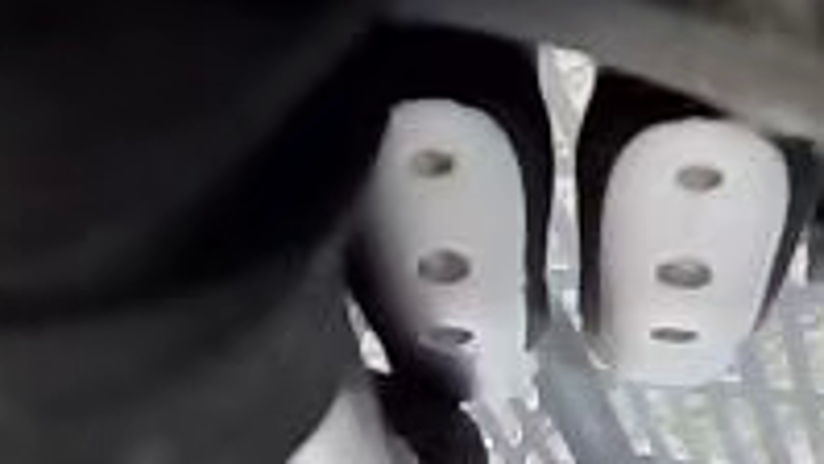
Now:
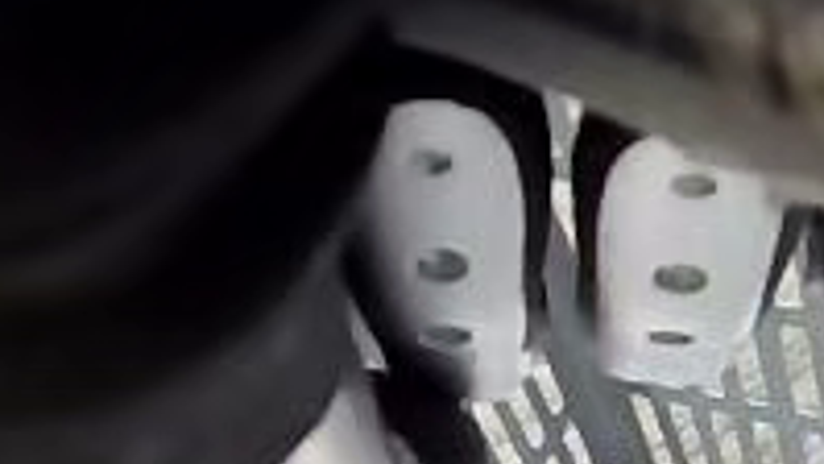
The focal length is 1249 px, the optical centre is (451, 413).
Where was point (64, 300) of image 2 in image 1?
on the gripper
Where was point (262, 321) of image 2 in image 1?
on the gripper
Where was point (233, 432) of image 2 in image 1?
on the gripper
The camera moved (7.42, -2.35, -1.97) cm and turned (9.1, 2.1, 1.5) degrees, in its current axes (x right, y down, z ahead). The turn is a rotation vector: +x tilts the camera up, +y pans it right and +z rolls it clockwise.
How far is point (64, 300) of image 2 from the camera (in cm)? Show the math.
Match in image 1: it moves with the camera, so can't triangulate
Depth ≈ 6.7 cm
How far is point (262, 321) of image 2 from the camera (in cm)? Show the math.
Match in image 1: it moves with the camera, so can't triangulate
Depth ≈ 7.5 cm
